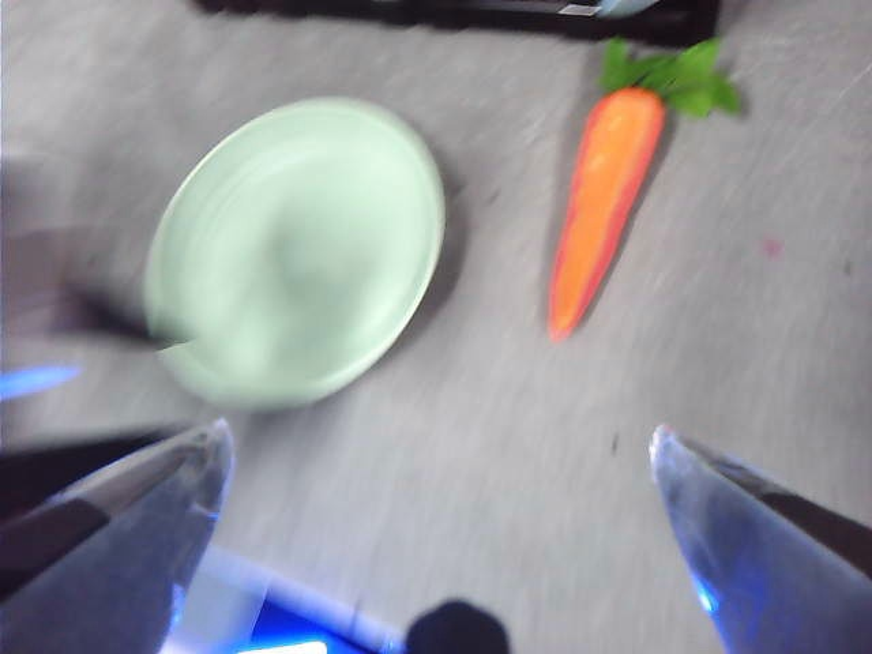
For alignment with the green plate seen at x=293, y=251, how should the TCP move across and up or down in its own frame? left: 0.102 metres and down: 0.031 metres
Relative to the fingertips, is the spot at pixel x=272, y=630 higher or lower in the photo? lower
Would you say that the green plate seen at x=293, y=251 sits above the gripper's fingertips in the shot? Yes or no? yes
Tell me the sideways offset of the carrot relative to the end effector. right: 0.089 metres
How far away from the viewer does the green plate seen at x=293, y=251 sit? 0.412 metres
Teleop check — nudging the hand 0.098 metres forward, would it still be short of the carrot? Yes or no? yes
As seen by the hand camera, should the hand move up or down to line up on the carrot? up
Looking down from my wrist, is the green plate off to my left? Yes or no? yes
